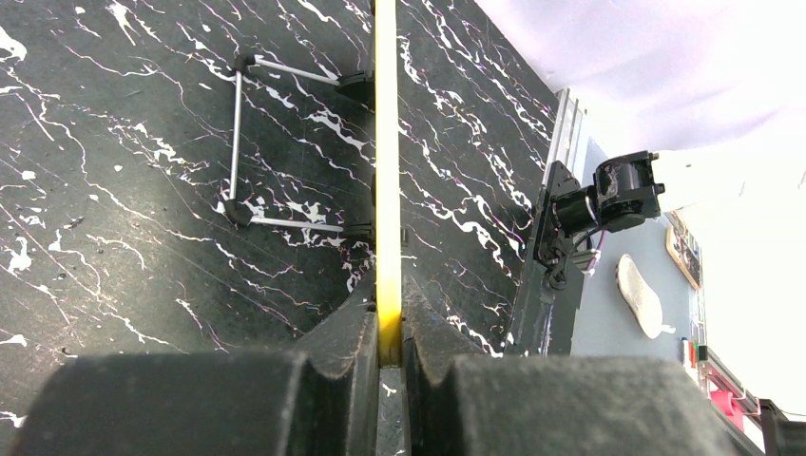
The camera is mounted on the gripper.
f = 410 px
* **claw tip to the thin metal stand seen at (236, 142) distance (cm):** 25.3
